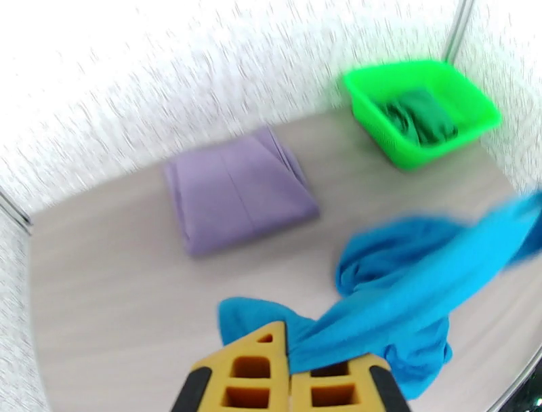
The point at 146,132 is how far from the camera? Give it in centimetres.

48.6 centimetres

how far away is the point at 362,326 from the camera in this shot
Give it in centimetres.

6.9 centimetres

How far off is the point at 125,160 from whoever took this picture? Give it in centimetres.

51.2 centimetres

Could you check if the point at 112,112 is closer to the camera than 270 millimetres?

no

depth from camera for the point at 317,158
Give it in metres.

0.549 metres

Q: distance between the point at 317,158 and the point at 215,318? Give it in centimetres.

34.7 centimetres

